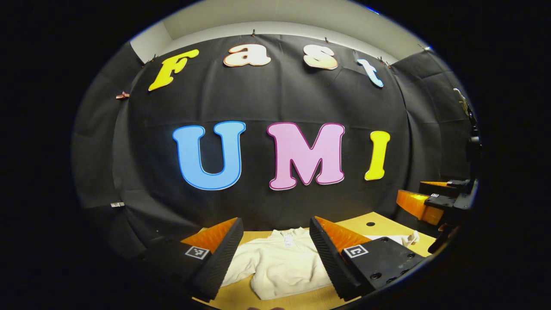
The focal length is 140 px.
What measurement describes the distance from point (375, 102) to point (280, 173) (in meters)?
0.66

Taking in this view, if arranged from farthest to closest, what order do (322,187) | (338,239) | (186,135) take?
1. (322,187)
2. (186,135)
3. (338,239)

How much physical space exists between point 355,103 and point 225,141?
62.7cm

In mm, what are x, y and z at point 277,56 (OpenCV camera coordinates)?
(10, -568, 502)

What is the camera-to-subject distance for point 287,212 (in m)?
0.60

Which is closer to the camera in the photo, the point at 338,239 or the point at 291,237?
the point at 338,239

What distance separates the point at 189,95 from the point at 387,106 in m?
1.05

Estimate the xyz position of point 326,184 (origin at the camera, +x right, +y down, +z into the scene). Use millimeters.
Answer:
(227, 134, 568)

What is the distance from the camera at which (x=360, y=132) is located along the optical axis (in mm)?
550

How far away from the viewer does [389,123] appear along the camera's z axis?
21.99 inches

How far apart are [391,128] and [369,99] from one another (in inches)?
9.01

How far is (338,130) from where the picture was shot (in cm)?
53.8

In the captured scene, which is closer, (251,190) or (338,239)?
(338,239)

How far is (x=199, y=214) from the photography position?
57.8cm

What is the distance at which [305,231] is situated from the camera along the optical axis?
2.018ft

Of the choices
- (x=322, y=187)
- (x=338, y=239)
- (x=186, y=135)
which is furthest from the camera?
(x=322, y=187)

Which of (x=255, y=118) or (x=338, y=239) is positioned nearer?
(x=338, y=239)

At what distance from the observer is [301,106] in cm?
51.8

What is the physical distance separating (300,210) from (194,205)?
1.678 feet

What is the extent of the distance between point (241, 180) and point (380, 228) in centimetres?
77.7

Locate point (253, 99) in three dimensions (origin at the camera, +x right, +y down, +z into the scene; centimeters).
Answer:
(-8.7, -26.4, 50.2)

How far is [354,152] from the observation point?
0.56m

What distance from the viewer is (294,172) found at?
0.55 metres
